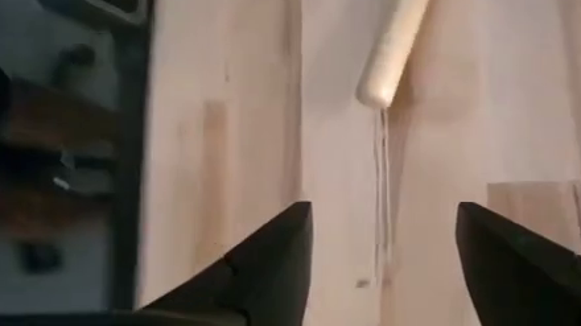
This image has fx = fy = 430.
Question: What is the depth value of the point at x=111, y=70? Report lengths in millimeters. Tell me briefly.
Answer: Along the camera's viewing axis, the point at x=111, y=70 is 268 millimeters out.

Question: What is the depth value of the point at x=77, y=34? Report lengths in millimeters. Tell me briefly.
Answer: Along the camera's viewing axis, the point at x=77, y=34 is 271 millimeters out.

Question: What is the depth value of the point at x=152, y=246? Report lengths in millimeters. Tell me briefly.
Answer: Along the camera's viewing axis, the point at x=152, y=246 is 252 millimeters out.

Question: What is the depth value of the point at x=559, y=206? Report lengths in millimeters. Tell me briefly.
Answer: Along the camera's viewing axis, the point at x=559, y=206 is 170 millimeters out.

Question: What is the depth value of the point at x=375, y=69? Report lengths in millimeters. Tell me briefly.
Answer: Along the camera's viewing axis, the point at x=375, y=69 is 185 millimeters out.

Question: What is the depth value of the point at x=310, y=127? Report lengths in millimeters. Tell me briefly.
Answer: Along the camera's viewing axis, the point at x=310, y=127 is 221 millimeters out.

